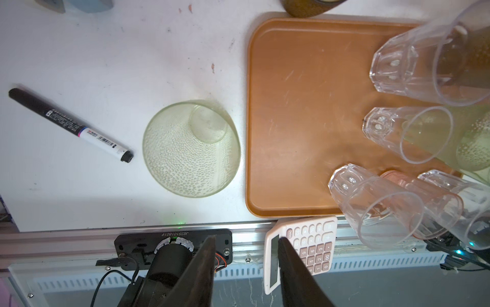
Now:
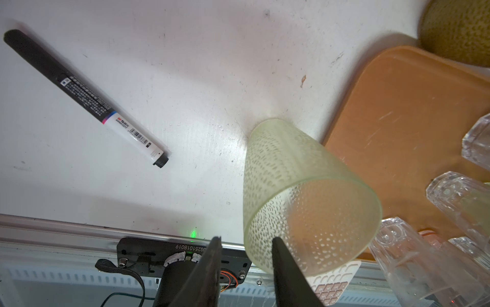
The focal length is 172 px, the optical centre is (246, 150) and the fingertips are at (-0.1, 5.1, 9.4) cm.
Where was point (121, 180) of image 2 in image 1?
[104, 182]
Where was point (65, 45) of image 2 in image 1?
[46, 89]
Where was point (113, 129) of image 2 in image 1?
[86, 139]
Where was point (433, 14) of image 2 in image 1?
out of view
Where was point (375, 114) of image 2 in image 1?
[280, 77]
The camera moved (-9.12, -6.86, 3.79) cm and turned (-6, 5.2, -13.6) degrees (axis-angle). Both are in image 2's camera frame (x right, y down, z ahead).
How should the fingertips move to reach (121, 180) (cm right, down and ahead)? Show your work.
Match in image 1: (104, 182)
Lens distortion: small
With the camera's turn undone = (104, 182) rotated by (6, -5.2, 13.6) degrees = (74, 127)
Disparity in y = 127 − 180 = -53 px
Pixels from centre = 127 − 150 = -23 px
Depth = (focal length × move down − pixels from centre × move ahead) / disparity = (172 × (-6.86) − (-23) × 3.79) / (-53) = (-1179.92 − (-87.17)) / (-53) = -1092.75 / (-53) = 20.6 cm
Right of the camera ≈ -15.1 cm
Down from the camera ≈ 3.3 cm
From the fingertips = (right, down, depth) − fingertips = (-15.1, 3.3, 20.6) − (-0.1, 5.1, 9.4) = (-15.0, -1.8, 11.2) cm
Would the fingertips close on that exact spot? no
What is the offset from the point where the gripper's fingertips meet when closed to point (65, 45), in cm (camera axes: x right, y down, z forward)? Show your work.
Match in image 1: (46, 89)
Lens distortion: small
With the camera's turn undone = (46, 89) rotated by (6, -5.2, 13.6) degrees = (17, 2)
Disparity in x = 17 − 65 = -48 px
Pixels from centre = 17 − 246 = -229 px
Depth = (focal length × move right − pixels from centre × move ahead) / disparity = (172 × (-9.12) − (-229) × 3.79) / (-48) = (-1568.64 − (-867.91)) / (-48) = -700.73 / (-48) = 14.6 cm
Right of the camera ≈ -15.5 cm
Down from the camera ≈ -8.4 cm
From the fingertips = (right, down, depth) − fingertips = (-15.5, -8.4, 14.6) − (-0.1, 5.1, 9.4) = (-15.4, -13.5, 5.2) cm
Would the fingertips close on that exact spot? no
